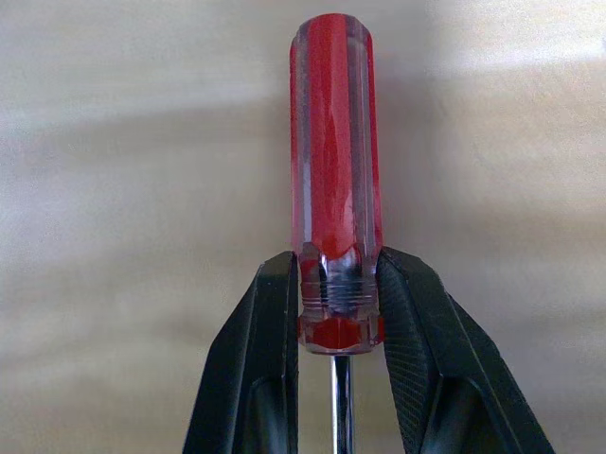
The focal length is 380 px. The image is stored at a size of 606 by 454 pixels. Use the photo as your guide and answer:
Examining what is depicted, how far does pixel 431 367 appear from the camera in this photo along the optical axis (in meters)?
0.060

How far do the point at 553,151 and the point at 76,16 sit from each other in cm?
16.3

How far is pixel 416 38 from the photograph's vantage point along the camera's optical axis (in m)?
0.111

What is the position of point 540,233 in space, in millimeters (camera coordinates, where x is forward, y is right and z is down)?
(99, 64, 1)

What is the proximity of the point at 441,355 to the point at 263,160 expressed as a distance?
0.250 ft

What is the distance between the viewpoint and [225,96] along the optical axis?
4.69 inches

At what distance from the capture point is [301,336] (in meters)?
0.092

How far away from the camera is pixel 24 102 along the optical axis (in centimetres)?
12.8

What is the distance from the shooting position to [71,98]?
0.126 meters

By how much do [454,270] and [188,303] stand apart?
7.7 cm

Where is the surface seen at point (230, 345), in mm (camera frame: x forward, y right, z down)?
(66, -13, 21)

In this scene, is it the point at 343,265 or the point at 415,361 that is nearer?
the point at 415,361

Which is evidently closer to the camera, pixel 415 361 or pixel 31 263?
pixel 415 361

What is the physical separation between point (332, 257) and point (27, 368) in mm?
103

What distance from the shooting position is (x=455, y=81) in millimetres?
108

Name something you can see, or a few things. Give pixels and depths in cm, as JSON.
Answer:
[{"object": "slim screwdriver", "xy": [333, 181], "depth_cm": 9.2}]

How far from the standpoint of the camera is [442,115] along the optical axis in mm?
107
